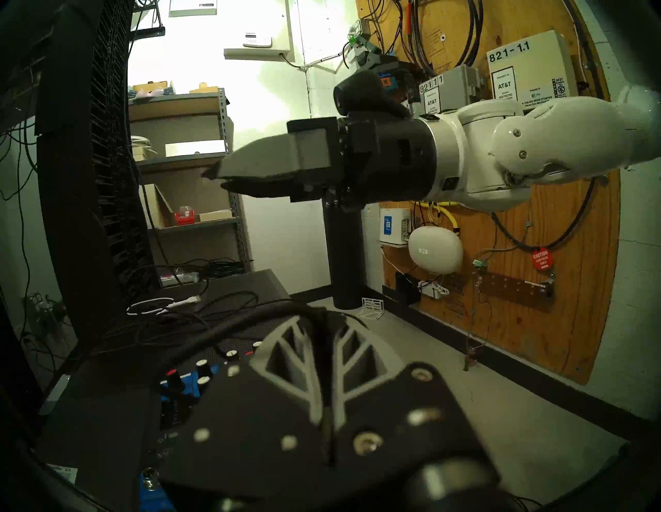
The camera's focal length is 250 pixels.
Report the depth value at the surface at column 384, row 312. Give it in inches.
I'd say 69.6 in.
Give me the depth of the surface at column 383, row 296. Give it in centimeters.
About 178.6 cm from the camera.
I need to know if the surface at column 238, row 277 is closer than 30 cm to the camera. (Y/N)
N.
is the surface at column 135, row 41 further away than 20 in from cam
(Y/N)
Y.
